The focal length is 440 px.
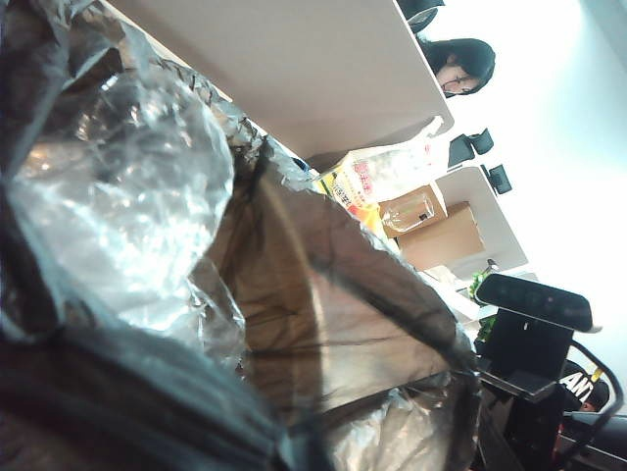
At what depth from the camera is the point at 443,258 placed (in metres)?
1.44

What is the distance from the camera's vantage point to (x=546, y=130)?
191.38 inches

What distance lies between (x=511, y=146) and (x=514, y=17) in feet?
5.58

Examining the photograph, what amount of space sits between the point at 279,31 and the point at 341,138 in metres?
0.31

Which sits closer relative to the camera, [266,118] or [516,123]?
[266,118]

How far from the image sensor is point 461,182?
1.24m

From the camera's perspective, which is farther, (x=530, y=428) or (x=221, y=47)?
(x=221, y=47)

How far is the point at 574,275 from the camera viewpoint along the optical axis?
14.548ft

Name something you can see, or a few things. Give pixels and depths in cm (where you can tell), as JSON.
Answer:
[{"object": "cardboard box", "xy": [441, 231], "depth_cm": 134.6}, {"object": "person", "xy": [460, 64], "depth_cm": 188.1}, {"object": "yellow packet", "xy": [353, 186], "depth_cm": 92.0}, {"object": "glossy black garbage bag", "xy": [118, 196]}]

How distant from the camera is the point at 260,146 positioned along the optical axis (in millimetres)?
287

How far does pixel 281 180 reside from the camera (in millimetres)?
279

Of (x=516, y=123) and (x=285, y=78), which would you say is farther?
(x=516, y=123)

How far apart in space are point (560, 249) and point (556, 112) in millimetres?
1530

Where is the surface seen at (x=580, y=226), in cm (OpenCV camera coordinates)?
(261.4, -10.8, 452.0)

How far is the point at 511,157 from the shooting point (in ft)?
16.20

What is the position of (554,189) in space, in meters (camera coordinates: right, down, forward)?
(2.449, -0.493, 4.696)

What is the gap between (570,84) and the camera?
4890 mm

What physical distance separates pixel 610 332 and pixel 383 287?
484.1 centimetres
